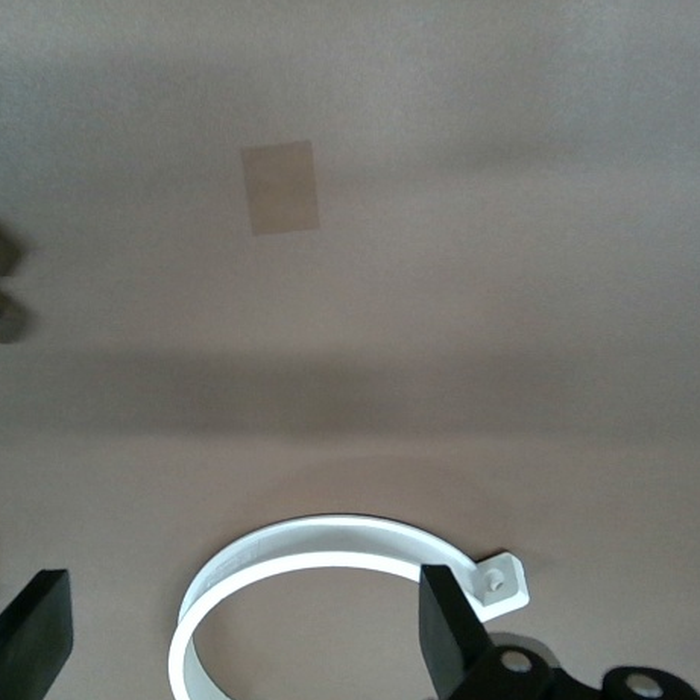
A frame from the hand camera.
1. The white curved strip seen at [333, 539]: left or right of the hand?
Right
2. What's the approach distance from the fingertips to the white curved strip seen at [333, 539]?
0.08 m
